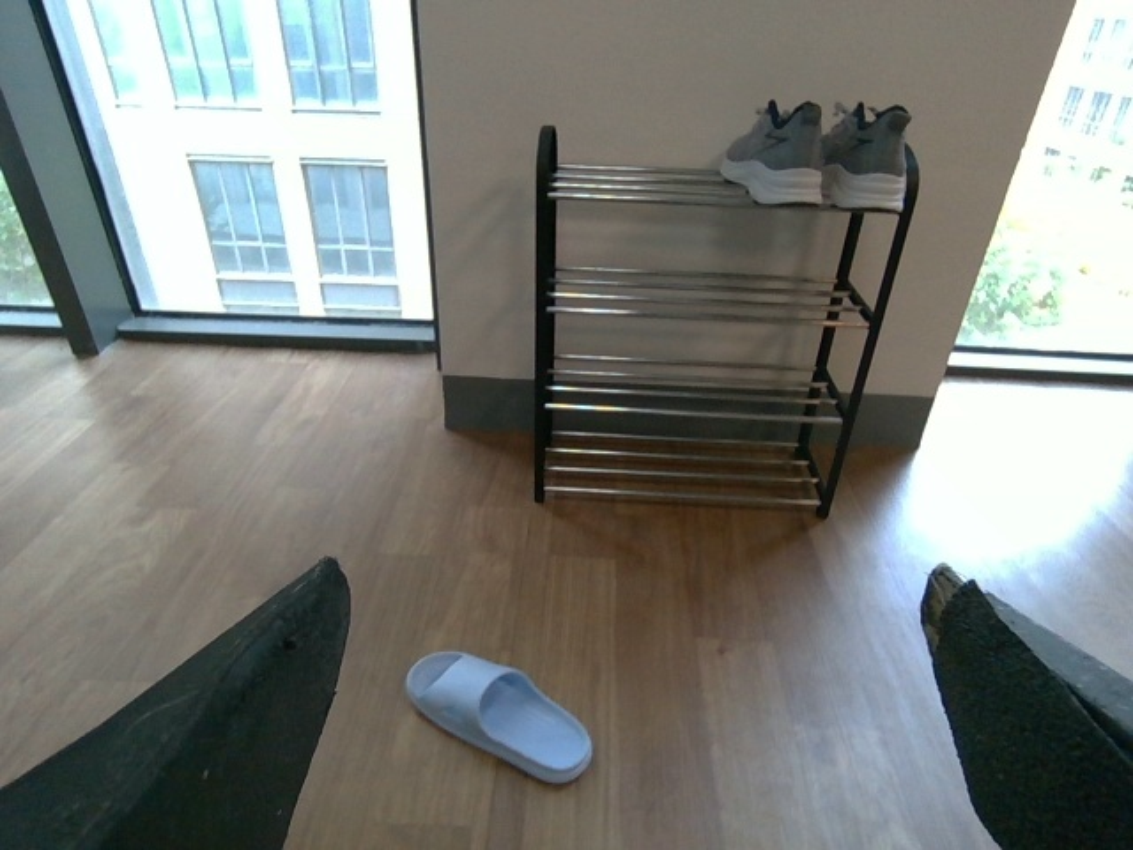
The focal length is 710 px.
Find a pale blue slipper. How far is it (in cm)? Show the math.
Location: (485, 703)
Opposite edges: (483, 748), (521, 672)
Size in pixels = sqrt((521 - 483)**2 + (748 - 672)**2) = 85 px
True size ~ 8.7 cm
Depth = focal length * true size / size in pixels = 710 * 8.7 / 85 = 72.7 cm
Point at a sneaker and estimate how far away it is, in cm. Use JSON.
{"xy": [776, 158], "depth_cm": 84.6}
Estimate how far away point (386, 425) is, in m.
1.29
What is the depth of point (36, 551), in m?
1.01
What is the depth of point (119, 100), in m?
1.59
